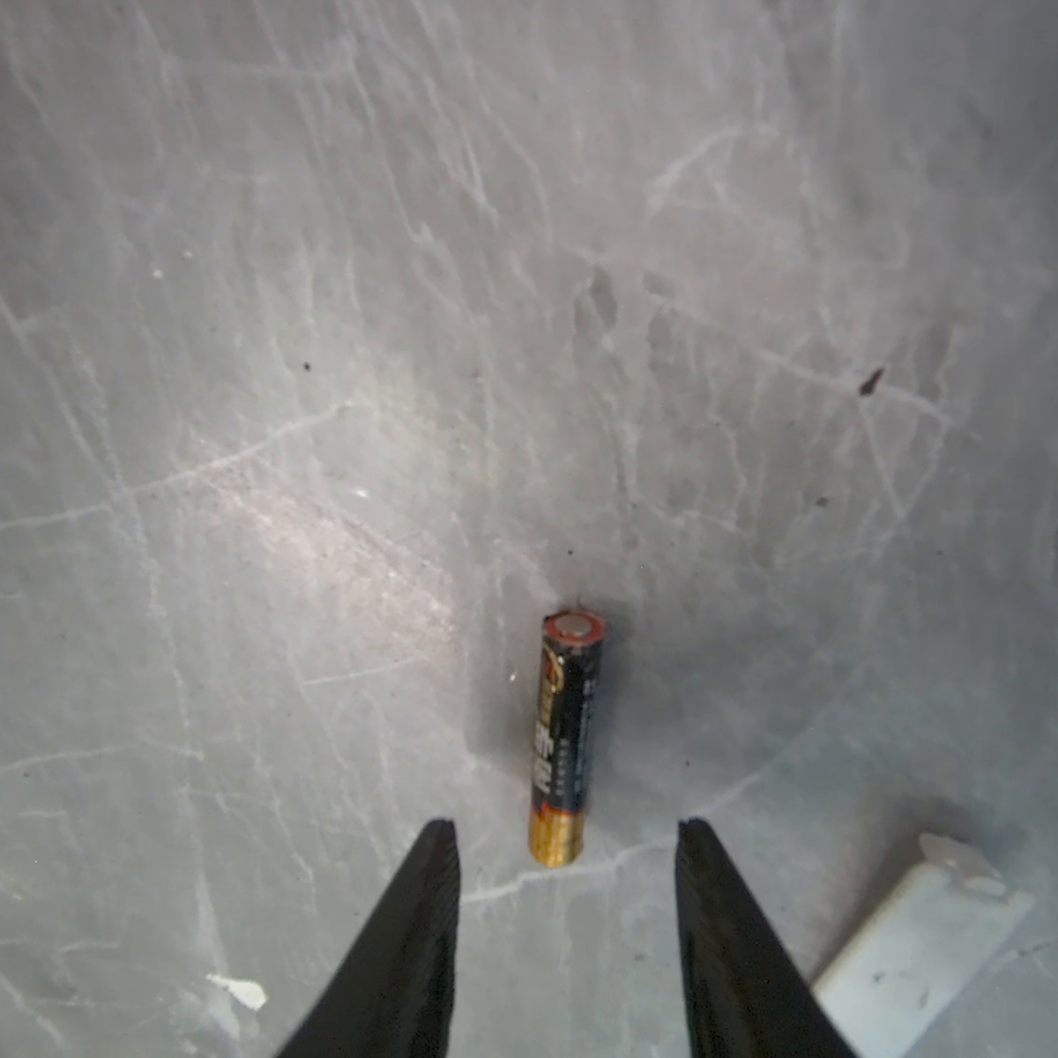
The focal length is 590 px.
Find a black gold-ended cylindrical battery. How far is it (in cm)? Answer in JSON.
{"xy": [571, 651], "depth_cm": 9.5}
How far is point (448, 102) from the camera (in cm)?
8.3
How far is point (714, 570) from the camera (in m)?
0.101
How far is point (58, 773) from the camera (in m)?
0.116
